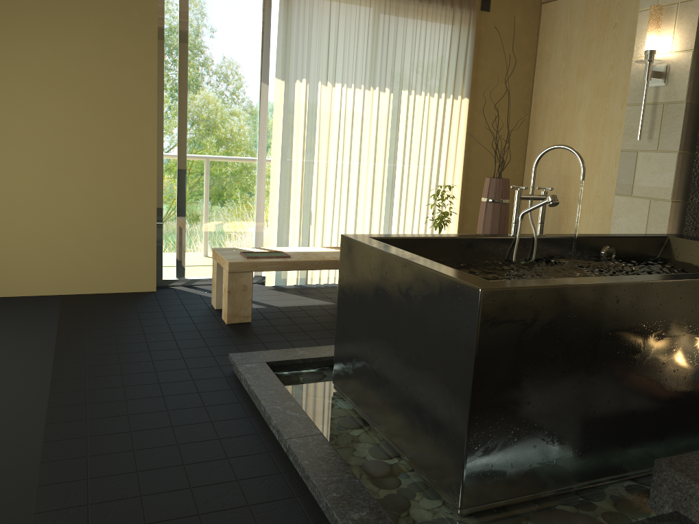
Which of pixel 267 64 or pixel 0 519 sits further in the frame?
pixel 267 64

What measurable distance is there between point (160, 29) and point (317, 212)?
5.80 ft

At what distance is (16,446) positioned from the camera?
2.21 metres

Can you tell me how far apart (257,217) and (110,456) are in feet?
9.62

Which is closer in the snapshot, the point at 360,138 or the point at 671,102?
the point at 671,102

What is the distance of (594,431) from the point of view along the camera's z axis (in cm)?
206

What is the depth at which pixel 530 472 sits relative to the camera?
1981mm

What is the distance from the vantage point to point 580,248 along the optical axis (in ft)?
10.4

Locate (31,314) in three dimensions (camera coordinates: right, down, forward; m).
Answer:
(-1.98, 0.33, 3.79)

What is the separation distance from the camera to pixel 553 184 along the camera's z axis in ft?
17.4

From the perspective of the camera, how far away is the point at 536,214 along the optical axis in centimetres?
552

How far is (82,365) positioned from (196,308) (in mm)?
1195

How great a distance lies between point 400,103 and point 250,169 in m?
1.34

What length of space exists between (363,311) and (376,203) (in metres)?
2.65

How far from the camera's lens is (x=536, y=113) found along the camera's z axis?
18.0 ft

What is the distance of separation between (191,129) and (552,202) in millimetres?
2861

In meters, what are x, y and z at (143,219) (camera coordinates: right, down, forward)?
(-1.50, -0.31, 4.41)

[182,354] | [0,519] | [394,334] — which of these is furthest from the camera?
[182,354]

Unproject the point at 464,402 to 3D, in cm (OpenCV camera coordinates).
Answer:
(35, 43, 186)

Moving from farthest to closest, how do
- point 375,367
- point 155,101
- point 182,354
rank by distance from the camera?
point 155,101 → point 182,354 → point 375,367

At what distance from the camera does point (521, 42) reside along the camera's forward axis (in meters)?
5.39

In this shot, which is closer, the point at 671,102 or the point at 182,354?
the point at 182,354

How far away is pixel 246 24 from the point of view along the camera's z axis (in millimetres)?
4592
